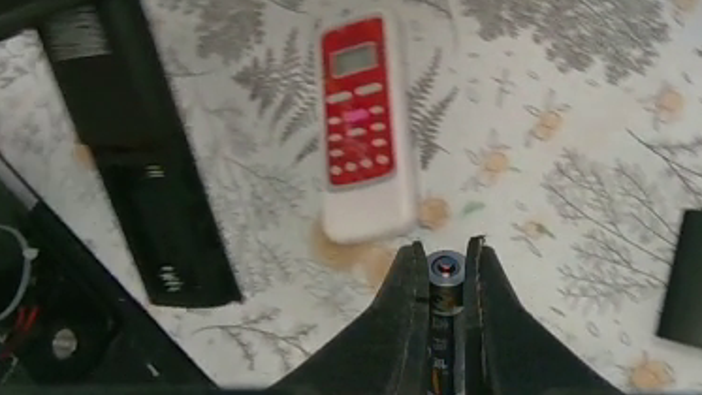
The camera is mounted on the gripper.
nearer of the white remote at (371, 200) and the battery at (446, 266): the battery
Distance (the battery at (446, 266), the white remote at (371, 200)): 270 mm
